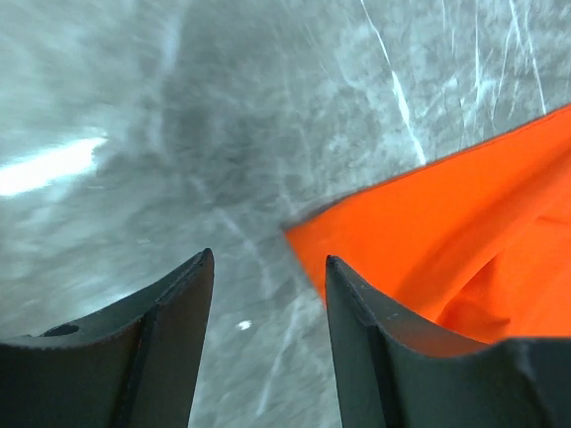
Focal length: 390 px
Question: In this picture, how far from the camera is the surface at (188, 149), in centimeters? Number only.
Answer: 19.7

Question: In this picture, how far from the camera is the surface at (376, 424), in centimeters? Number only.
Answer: 7.0

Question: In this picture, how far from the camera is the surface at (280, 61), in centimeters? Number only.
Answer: 20.4

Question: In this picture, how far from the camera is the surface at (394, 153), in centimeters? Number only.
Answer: 24.0

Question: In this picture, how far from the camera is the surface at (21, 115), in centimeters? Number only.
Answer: 16.9

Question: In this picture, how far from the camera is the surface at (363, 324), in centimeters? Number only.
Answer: 8.2

